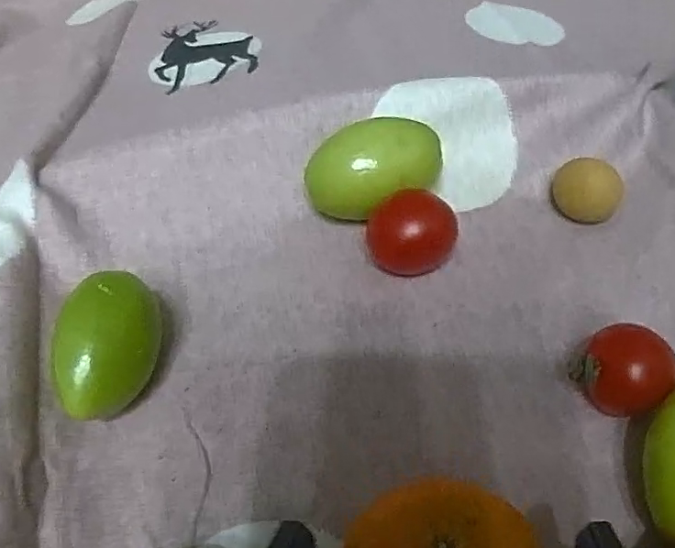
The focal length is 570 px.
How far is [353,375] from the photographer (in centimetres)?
16.8

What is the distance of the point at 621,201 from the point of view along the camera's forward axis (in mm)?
203

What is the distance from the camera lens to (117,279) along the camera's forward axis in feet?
0.530

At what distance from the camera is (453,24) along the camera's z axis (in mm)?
340

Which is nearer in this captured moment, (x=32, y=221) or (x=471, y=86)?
(x=32, y=221)

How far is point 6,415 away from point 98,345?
34 mm

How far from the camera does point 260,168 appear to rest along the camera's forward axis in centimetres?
21.7

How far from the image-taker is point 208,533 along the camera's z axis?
136 millimetres

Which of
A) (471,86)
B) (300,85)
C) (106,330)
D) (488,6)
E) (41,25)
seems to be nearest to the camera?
(106,330)

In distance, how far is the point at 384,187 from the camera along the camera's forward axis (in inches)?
7.81

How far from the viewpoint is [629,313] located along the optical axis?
17.6cm

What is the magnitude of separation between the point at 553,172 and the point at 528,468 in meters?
0.137

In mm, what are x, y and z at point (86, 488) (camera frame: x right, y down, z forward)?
(-74, 56, 142)

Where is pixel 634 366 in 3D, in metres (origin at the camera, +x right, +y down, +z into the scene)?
(0.082, 0.024, 0.140)

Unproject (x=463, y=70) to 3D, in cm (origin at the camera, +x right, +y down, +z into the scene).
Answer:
(6.4, -11.5, 29.4)

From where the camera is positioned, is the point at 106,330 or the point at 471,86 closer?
the point at 106,330

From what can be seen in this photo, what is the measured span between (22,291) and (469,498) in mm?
152

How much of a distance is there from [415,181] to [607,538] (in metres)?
0.142

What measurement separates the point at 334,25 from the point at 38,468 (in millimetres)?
301

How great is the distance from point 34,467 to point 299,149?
147 millimetres

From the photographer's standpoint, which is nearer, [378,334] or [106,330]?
[106,330]

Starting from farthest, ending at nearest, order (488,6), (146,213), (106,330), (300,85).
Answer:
(488,6)
(300,85)
(146,213)
(106,330)

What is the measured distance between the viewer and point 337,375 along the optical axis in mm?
168
